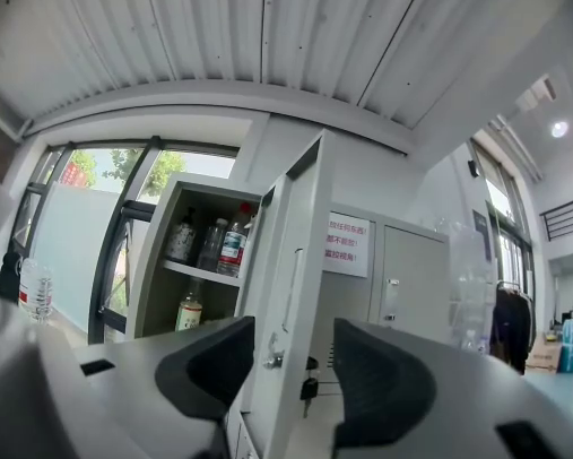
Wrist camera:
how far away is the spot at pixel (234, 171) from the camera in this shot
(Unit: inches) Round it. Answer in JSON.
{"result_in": 37}

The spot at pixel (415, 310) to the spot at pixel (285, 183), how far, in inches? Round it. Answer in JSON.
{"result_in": 19}

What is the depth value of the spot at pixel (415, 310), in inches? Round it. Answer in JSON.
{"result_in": 15}

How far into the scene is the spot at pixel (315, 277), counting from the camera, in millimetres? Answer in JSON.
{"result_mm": 160}

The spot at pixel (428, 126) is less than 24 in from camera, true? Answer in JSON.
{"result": false}

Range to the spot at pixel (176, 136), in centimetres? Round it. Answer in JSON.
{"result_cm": 125}

